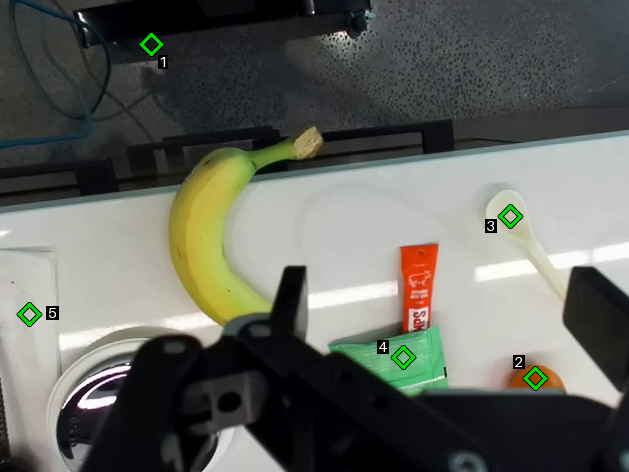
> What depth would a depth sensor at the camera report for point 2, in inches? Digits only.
17.6
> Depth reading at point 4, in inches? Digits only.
16.6
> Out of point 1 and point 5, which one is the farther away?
point 1
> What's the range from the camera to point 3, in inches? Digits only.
16.7
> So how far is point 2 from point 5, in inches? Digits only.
17.6
